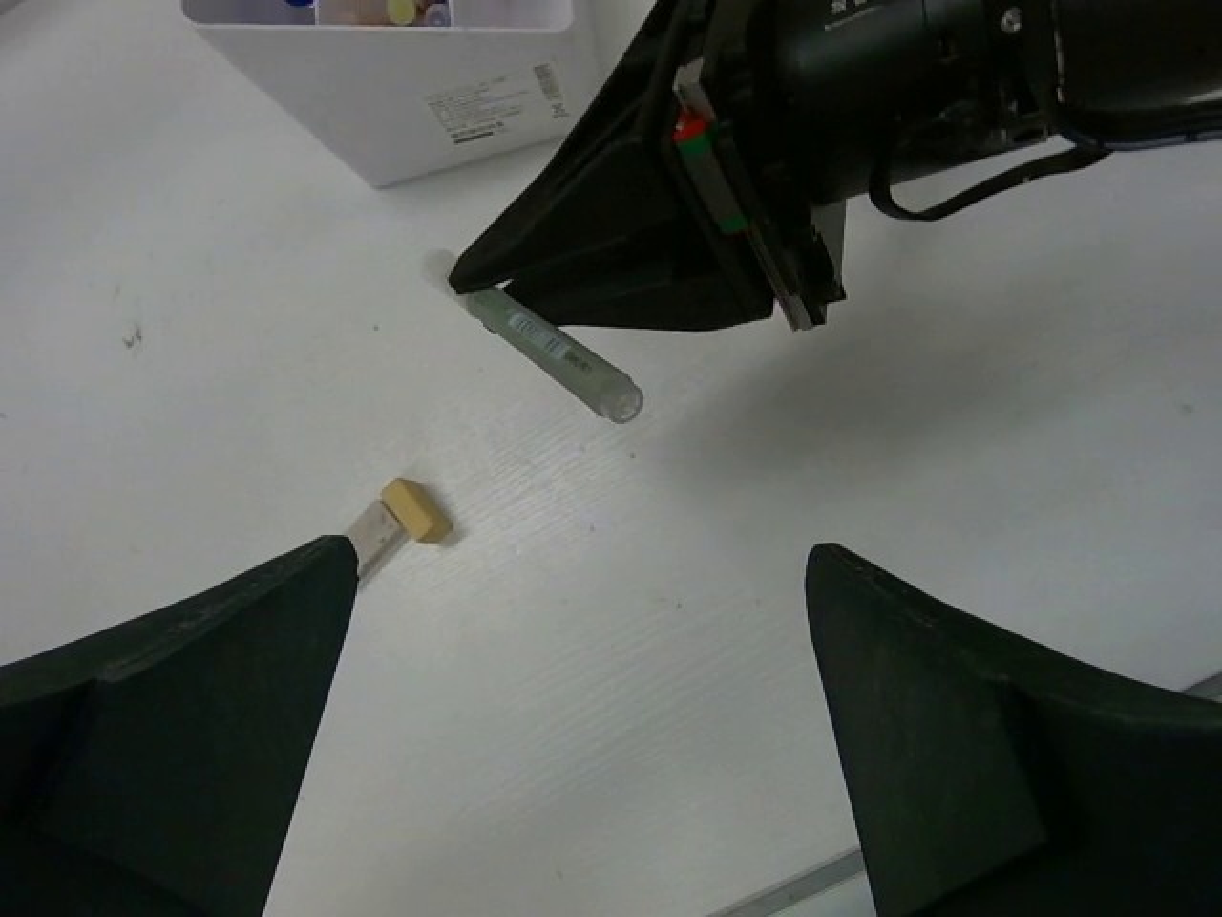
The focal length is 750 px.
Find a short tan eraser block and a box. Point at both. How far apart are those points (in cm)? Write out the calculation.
Short tan eraser block: pixel (405, 497), depth ≈ 35.8 cm
Box: pixel (405, 100), depth ≈ 34.9 cm
Gap across the image ≈ 18.7 cm
Depth gap = 35.8 - 34.9 = 0.9 cm
Straight-line distance = √(gap across the image² + depth gap²) = √(18.7² + 0.9²) = 18.7 cm
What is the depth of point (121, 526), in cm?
42.1
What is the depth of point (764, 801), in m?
0.318
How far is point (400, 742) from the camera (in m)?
0.361
